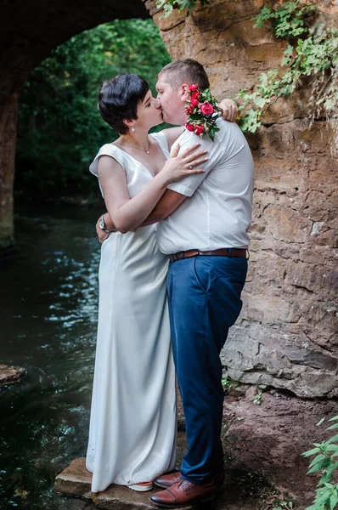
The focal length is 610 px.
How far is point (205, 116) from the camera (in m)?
2.600
